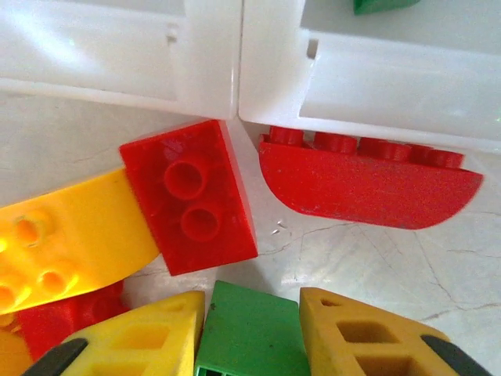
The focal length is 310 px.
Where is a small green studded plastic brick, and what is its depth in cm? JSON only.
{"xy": [250, 345], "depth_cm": 8.2}
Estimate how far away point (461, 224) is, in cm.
12.1
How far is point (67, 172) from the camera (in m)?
0.121
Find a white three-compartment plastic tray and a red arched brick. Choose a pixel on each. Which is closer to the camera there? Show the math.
White three-compartment plastic tray: at (215, 55), depth ≈ 6.5 cm
Red arched brick: at (368, 184), depth ≈ 8.6 cm
Comparison: 6.5 < 8.6
Closer: white three-compartment plastic tray
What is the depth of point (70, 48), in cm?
7.1
